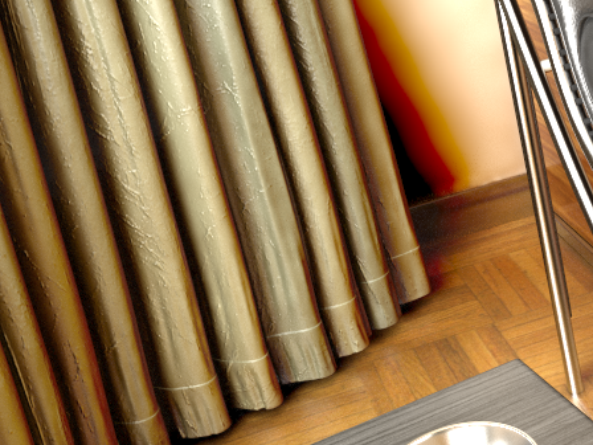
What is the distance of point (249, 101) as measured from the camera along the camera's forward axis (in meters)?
1.89

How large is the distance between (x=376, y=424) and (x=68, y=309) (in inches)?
34.7

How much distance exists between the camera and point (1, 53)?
1.58m

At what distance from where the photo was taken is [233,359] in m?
1.98

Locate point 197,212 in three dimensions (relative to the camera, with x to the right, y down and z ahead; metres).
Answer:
(-0.15, -0.02, 1.89)

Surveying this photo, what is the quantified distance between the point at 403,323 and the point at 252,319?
37cm

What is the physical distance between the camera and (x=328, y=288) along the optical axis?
6.77 feet

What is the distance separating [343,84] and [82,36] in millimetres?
536

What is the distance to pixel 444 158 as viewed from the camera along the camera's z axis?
8.01 feet

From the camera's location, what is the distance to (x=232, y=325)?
76.9 inches

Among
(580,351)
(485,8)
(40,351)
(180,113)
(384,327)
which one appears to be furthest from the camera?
(485,8)

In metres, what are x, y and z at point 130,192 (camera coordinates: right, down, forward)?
(-0.25, -0.05, 1.82)

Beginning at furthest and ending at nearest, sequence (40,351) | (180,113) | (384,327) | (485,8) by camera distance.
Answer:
(485,8) > (384,327) > (180,113) > (40,351)

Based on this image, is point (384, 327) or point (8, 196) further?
point (384, 327)

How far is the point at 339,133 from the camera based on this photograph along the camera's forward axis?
2040 mm

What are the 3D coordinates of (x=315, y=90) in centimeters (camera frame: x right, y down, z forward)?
(3, -23, 201)

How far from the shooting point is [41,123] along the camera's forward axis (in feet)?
5.59

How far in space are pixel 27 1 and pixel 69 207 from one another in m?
0.31

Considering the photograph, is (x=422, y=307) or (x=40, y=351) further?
(x=422, y=307)

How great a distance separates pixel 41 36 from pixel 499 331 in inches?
37.3

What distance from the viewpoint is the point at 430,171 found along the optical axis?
2447 millimetres

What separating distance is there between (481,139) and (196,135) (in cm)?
81

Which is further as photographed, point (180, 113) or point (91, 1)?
point (180, 113)
